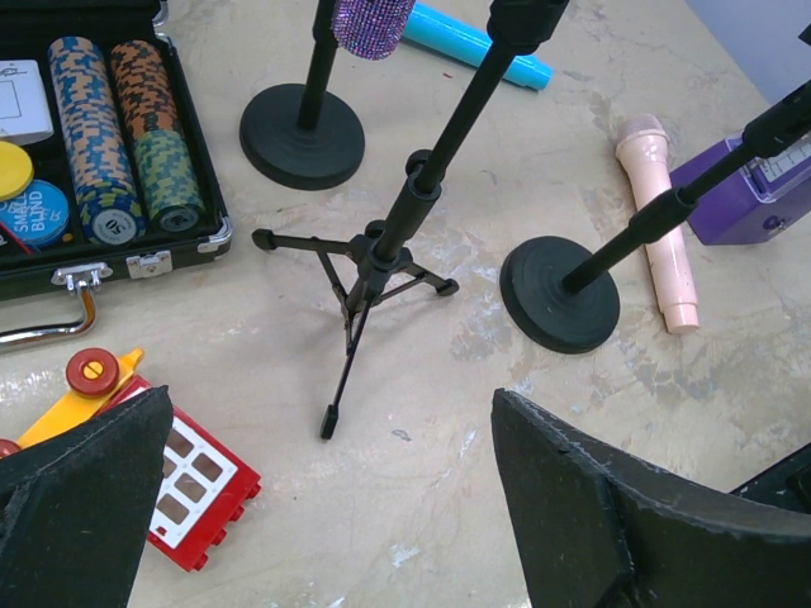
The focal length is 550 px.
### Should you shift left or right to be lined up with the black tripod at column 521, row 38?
Right, no doubt.

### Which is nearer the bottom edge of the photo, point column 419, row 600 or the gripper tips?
Point column 419, row 600 is closer to the bottom edge than the gripper tips.

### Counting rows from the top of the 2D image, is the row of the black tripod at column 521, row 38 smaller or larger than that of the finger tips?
The row number is smaller for the black tripod at column 521, row 38.

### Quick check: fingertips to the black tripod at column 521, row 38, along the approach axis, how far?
About 11.8 centimeters, forward only.

